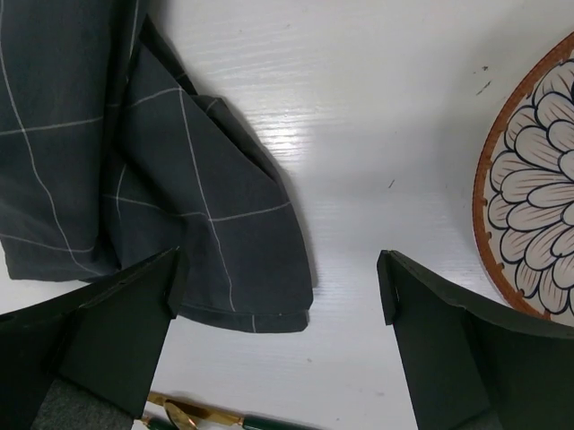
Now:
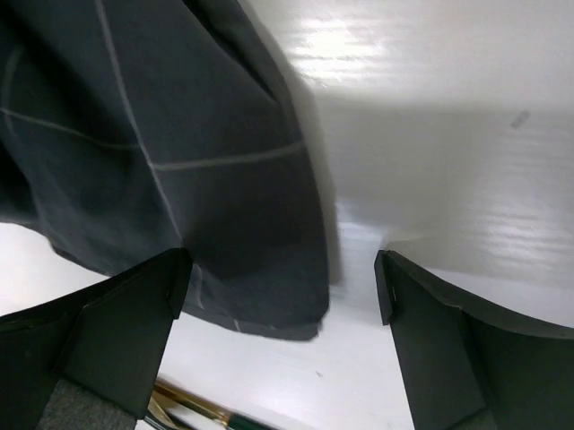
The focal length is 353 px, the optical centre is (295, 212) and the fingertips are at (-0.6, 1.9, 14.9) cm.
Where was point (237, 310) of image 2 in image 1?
[256, 305]
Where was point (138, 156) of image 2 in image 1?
[193, 219]
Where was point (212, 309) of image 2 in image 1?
[241, 309]
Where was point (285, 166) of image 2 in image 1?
[282, 214]
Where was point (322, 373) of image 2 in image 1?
[312, 359]
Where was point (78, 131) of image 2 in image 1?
[159, 207]
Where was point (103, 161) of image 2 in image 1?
[175, 226]
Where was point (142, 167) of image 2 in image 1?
[195, 226]
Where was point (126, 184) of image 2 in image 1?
[185, 237]
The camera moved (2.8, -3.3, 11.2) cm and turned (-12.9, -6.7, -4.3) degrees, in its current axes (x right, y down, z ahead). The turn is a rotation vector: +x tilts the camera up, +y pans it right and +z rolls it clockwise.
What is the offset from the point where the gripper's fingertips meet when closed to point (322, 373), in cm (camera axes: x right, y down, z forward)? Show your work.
In image 1: (312, 359)
Lens distortion: small
Corrected for the turn = (312, 359) rotated by (12.9, 6.7, 4.3) degrees = (344, 276)
Disparity in y = 276 − 373 = -97 px
Pixels from centre = 276 − 212 = 64 px
Depth = (focal length × move down − pixels from centre × move ahead) / disparity = (353 × (-3.3) − 64 × 11.2) / (-97) = (-1164.9 − 716.8) / (-97) = -1881.7 / (-97) = 19.4 cm
Right of the camera = (x − centre x) × depth / focal length = (322 − 295) × 19.4 / 353 = 1.5 cm
Down from the camera = (y − centre y) × depth / focal length = (373 − 212) × 19.4 / 353 = 8.8 cm
From the fingertips = (right, down, depth) − fingertips = (1.5, 8.8, 19.4) − (-0.6, 1.9, 14.9) = (2.1, 6.9, 4.5) cm
Between the fingers? no
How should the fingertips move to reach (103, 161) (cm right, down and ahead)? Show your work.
In image 1: (175, 226)
Lens distortion: small
Corrected for the turn = (175, 226) rotated by (12.9, 6.7, 4.3) degrees = (220, 139)
Disparity in x = 220 − 103 = 117 px
Pixels from centre = 220 − 295 = -75 px
Depth = (focal length × move right − pixels from centre × move ahead) / disparity = (353 × 2.8 − (-75) × 11.2) / 117 = (988.4 − (-840)) / 117 = 1828.4 / 117 = 15.6 cm
Right of the camera = (x − centre x) × depth / focal length = (103 − 295) × 15.6 / 353 = -8.5 cm
Down from the camera = (y − centre y) × depth / focal length = (161 − 212) × 15.6 / 353 = -2.3 cm
From the fingertips = (right, down, depth) − fingertips = (-8.5, -2.3, 15.6) − (-0.6, 1.9, 14.9) = (-7.9, -4.2, 0.7) cm
Between the fingers? no
